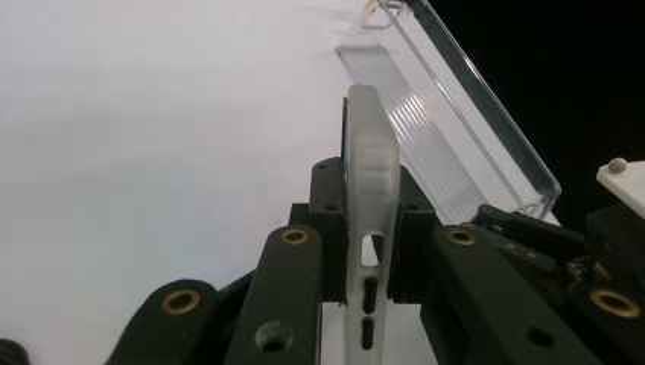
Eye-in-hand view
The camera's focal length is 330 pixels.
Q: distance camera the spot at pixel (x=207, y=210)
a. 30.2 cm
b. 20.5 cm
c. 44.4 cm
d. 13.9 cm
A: b
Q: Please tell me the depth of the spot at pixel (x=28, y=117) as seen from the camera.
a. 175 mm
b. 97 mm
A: a
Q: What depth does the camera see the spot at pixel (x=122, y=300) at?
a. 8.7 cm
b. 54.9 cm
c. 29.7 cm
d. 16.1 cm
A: d
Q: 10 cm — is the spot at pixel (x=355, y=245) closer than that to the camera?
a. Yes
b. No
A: a
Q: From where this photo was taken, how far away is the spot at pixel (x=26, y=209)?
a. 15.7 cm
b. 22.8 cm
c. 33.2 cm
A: a
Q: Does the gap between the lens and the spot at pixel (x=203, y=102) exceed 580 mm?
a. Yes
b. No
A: b
